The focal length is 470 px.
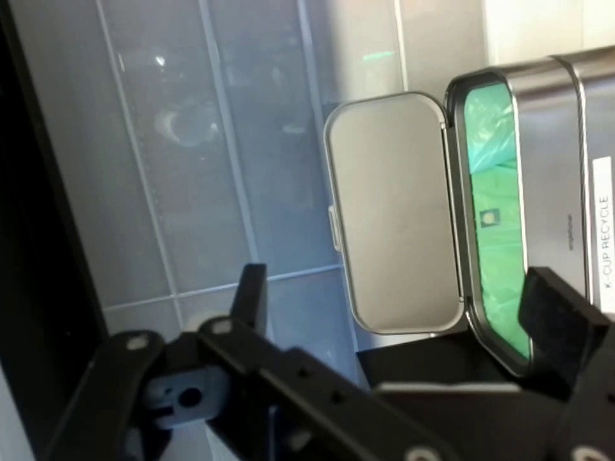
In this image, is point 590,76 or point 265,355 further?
point 590,76

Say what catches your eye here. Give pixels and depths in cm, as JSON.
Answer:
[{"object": "white label", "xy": [605, 233], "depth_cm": 33.1}, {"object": "grey tiled wall", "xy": [185, 146], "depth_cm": 52.7}, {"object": "green bag", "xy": [500, 253], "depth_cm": 36.3}]

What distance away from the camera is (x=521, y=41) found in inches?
21.10

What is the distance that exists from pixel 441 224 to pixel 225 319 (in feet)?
1.178

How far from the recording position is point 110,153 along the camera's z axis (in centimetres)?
52.0

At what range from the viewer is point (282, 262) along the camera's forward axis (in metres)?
0.573

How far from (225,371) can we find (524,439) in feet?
0.199

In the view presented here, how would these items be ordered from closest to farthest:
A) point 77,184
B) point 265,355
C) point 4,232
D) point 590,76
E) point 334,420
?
point 334,420 < point 265,355 < point 590,76 < point 4,232 < point 77,184

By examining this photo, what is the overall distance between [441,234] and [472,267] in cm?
4.6

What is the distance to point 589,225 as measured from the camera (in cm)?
33.0

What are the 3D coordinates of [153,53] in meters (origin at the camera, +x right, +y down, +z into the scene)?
(-0.165, -0.189, 0.501)

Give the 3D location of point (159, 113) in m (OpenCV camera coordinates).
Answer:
(-0.162, -0.129, 0.516)

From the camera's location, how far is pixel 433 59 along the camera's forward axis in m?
0.537

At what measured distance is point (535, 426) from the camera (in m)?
0.086

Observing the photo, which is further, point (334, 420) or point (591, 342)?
point (591, 342)

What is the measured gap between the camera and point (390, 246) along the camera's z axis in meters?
0.460

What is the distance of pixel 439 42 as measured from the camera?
20.99 inches

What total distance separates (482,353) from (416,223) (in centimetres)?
13.1
